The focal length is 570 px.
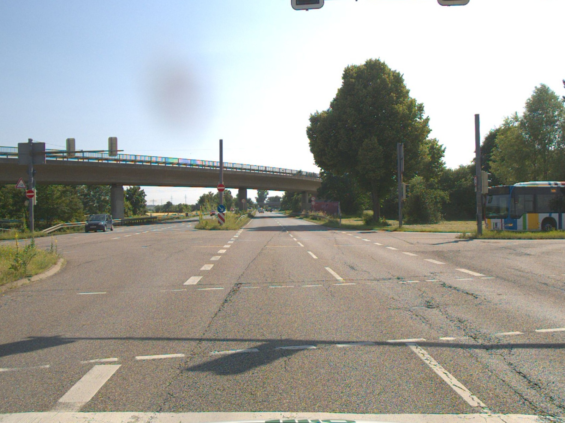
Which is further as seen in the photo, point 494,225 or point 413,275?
point 494,225

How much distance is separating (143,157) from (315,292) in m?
61.5

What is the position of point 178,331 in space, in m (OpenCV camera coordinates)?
(-1.31, 1.44, 7.19)

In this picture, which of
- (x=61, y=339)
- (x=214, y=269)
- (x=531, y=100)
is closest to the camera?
(x=61, y=339)

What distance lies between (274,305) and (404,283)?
12.1ft

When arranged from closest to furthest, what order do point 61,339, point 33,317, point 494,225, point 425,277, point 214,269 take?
point 61,339
point 33,317
point 425,277
point 214,269
point 494,225

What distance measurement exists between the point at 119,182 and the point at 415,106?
37.3 m

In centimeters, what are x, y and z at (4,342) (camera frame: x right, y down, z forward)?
(-315, 141, 645)

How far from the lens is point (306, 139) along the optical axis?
5368cm

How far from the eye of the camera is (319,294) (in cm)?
1046

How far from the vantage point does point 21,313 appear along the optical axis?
8.35 m

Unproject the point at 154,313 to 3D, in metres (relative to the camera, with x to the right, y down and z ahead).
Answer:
(-1.90, 1.44, 8.47)

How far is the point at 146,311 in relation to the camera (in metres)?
8.53

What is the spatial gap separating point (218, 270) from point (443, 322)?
749 centimetres

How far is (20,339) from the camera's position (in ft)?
22.0

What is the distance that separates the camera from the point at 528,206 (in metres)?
34.3

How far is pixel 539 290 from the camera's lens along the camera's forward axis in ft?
35.4

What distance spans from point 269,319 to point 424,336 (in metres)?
2.20

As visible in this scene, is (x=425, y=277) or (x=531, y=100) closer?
(x=425, y=277)

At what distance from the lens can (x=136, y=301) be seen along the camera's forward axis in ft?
31.0

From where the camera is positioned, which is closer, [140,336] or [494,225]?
[140,336]

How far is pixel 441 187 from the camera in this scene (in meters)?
78.4

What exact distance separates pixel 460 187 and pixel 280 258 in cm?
6469
